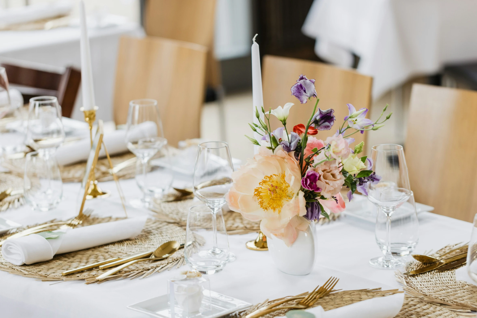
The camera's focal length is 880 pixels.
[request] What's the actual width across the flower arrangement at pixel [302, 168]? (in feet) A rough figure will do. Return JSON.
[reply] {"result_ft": 1}
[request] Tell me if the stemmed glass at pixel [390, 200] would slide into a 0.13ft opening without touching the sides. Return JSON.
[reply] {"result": false}
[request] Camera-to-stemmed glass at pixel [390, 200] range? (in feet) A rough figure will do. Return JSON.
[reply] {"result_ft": 5}
